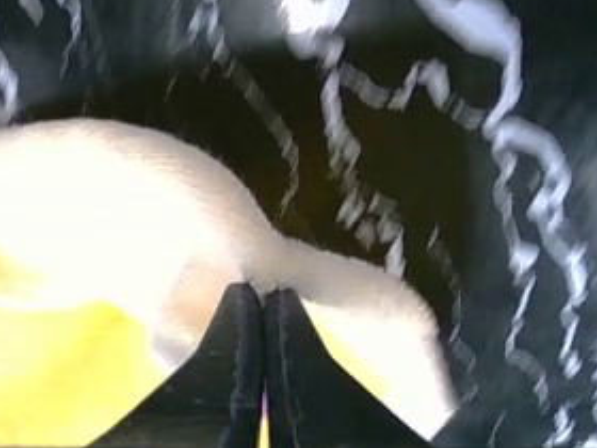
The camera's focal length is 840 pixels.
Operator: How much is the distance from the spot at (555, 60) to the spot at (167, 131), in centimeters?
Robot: 12.3 cm
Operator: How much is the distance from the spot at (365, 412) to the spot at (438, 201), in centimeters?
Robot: 16.6 cm
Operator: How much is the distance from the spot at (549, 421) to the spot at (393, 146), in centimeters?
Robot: 10.1 cm
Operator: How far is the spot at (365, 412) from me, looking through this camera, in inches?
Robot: 3.6 in
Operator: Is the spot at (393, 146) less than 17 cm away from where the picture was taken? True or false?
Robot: false
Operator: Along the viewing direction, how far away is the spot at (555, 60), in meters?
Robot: 0.224 m
